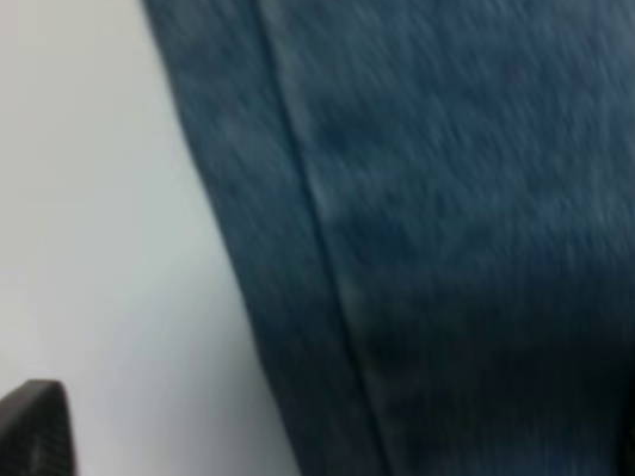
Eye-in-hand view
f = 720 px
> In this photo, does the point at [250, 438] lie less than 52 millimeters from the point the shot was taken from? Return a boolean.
False
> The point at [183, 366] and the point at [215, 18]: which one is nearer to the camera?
The point at [215, 18] is nearer.
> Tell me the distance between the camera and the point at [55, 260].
110 millimeters from the camera.
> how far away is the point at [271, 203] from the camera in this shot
It's about 106 millimeters away.
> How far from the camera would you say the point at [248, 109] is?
Its depth is about 101 millimeters.
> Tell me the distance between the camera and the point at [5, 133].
I'd say 102 millimeters.
